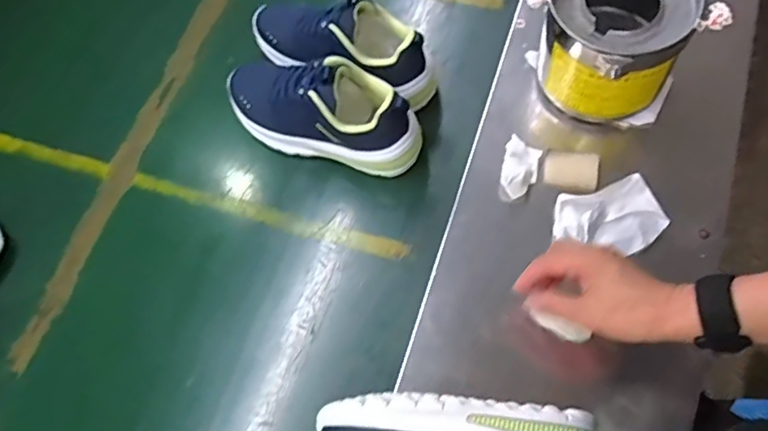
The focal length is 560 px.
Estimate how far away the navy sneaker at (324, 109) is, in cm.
58.6
